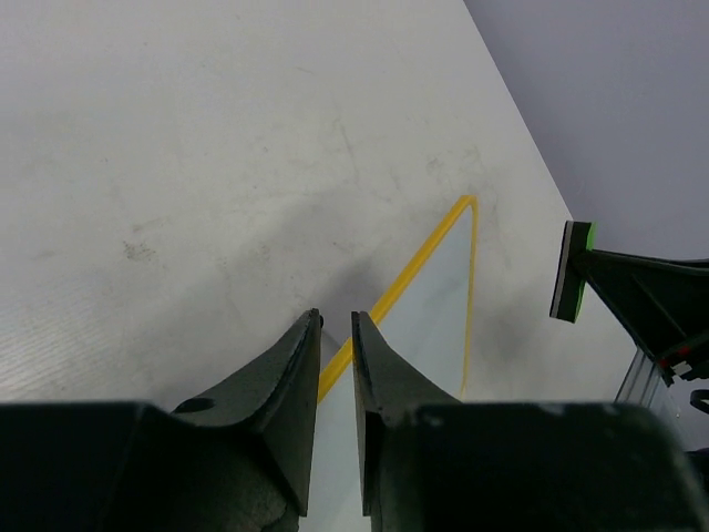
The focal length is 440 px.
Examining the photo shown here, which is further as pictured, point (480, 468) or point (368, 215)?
point (368, 215)

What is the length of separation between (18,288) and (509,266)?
0.491 m

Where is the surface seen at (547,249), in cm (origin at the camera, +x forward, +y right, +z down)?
(62.0, 27.9, -3.0)

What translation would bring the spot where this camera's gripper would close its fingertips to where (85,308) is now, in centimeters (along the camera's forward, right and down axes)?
(10.9, -15.4, 0.5)

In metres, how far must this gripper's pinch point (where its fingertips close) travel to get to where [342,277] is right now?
0.233

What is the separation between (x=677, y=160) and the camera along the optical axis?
0.619m

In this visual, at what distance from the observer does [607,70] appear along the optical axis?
631 mm

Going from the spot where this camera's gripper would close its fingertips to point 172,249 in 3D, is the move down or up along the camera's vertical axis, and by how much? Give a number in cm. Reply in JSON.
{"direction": "up", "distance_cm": 3.2}

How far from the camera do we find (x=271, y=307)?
333 millimetres

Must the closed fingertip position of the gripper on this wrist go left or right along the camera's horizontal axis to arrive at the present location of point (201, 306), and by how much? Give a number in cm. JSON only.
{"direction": "left", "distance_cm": 9.9}

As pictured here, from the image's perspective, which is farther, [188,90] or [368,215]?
[368,215]

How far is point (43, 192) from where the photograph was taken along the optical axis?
10.26 inches

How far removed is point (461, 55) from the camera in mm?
620

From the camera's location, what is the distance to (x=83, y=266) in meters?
0.263

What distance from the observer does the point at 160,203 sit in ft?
0.992

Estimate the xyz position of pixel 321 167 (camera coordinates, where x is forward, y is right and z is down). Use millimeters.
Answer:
(402, -28, -95)

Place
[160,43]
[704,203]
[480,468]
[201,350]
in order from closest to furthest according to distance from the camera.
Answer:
[480,468] < [201,350] < [160,43] < [704,203]

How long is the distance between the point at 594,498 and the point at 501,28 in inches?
32.25

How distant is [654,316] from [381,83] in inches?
14.17

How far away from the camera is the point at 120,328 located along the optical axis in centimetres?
26.6

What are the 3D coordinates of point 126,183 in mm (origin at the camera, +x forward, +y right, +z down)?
(292, -152, -59)

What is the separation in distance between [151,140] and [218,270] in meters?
0.105

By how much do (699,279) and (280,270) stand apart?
0.281m

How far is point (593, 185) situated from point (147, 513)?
2.627 ft

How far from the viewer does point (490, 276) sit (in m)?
0.518

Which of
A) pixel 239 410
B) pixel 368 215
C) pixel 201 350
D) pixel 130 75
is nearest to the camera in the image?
pixel 239 410

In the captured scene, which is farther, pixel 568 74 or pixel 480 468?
pixel 568 74
